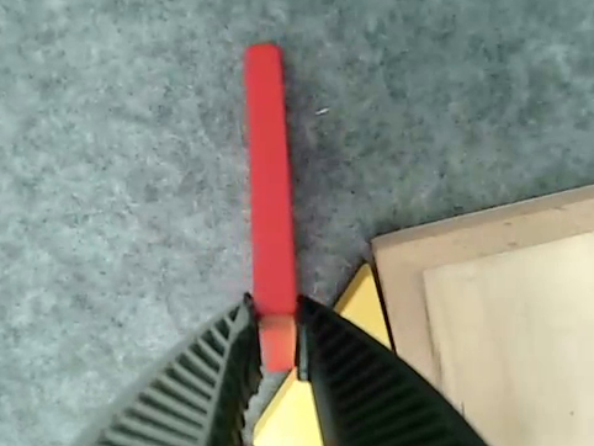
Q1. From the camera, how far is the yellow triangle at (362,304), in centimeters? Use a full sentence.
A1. In camera coordinates, the yellow triangle at (362,304) has a depth of 14 centimeters.

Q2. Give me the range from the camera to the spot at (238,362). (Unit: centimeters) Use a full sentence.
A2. From the lens, the spot at (238,362) is about 10 centimeters away.

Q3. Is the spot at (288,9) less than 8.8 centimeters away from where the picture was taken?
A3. no

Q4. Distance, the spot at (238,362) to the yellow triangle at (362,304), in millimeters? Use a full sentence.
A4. The distance separating the spot at (238,362) and the yellow triangle at (362,304) is roughly 48 millimeters.

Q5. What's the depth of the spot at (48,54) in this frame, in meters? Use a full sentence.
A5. From the viewpoint of this photo, the spot at (48,54) is 0.12 meters away.

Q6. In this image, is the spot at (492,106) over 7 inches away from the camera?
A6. no

